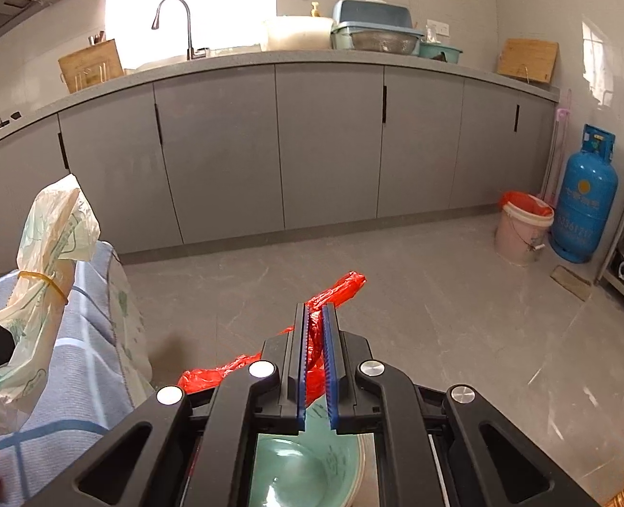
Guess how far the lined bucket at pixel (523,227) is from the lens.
Depth: 97.8 centimeters.
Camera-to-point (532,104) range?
Roughly 111.1 centimeters.
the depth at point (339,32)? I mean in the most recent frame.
Looks like 97.6 centimeters.
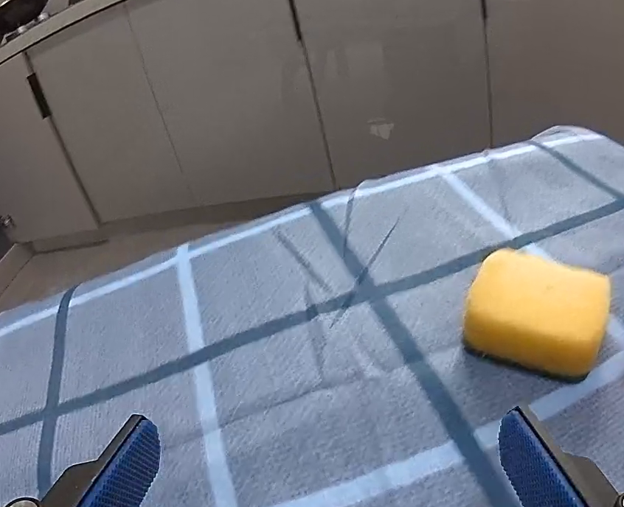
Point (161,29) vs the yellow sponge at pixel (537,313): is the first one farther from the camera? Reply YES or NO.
YES
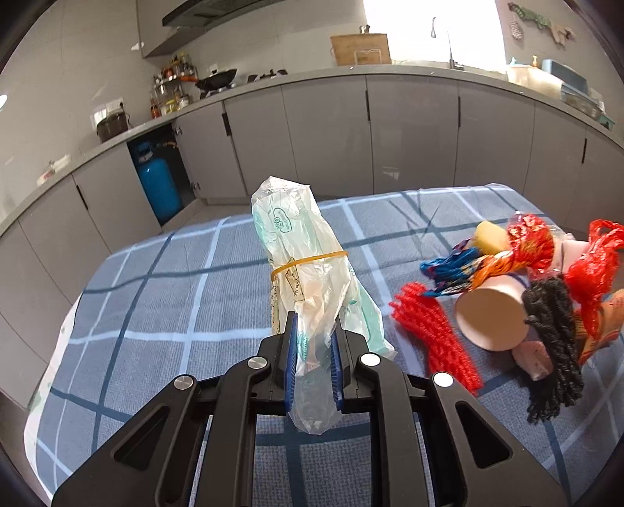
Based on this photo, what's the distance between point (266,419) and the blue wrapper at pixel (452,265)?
About 18.9 centimeters apart.
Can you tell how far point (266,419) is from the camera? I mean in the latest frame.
Point (266,419) sits about 15.6 centimeters away.
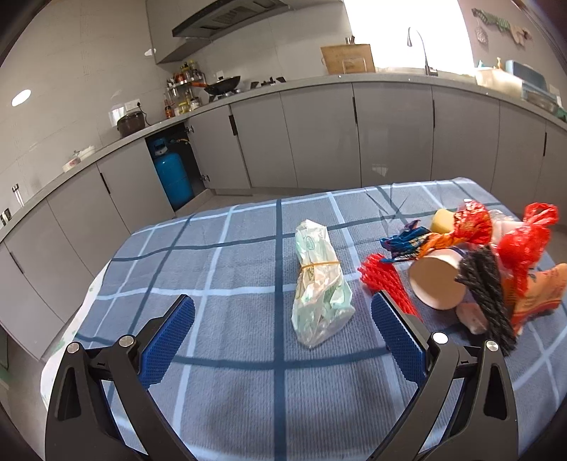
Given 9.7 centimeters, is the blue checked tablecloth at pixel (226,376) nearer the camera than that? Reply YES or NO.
NO
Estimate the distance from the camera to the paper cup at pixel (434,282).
I'd say 19.2 centimeters.
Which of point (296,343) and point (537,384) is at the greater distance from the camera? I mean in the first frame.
Point (537,384) sits farther back.
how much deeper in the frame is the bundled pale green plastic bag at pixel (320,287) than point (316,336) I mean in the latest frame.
3.0 centimeters behind.
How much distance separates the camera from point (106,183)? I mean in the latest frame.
101.3 centimeters or so.
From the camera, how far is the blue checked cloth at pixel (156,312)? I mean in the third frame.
It's about 25.7 centimeters away.
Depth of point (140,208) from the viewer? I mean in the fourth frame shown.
That's 127.6 centimeters.
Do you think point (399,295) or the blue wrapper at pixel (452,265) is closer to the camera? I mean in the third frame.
The blue wrapper at pixel (452,265), it seems.
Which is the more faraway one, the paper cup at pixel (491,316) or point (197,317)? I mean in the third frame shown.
Point (197,317) is farther.
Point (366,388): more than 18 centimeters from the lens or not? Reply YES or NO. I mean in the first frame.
NO
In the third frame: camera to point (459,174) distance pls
97.9 centimeters from the camera.
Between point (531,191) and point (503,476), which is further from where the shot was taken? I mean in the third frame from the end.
Looks like point (531,191).
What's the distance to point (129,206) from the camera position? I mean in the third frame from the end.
138.9 centimeters or so.
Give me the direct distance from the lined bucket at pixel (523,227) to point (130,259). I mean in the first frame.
166.9 centimeters or so.
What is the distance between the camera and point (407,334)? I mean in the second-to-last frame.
About 19.6 centimeters.
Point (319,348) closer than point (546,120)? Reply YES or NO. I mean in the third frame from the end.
YES
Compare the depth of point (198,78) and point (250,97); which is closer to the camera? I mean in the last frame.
Point (250,97) is nearer.
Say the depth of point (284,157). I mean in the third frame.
127.4 centimeters or so.
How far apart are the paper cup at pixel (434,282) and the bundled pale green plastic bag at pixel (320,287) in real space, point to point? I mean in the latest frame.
The distance is about 12.9 centimeters.
